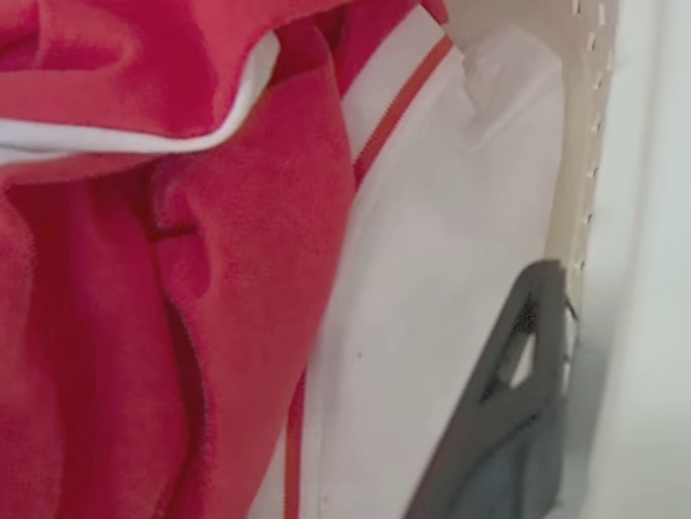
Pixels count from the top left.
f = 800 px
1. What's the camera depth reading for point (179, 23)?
Looks like 13.5 cm.
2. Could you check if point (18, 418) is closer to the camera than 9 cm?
No
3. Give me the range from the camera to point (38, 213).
Looks like 13.5 cm.
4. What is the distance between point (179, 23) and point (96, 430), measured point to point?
Around 6.6 cm, point to point.
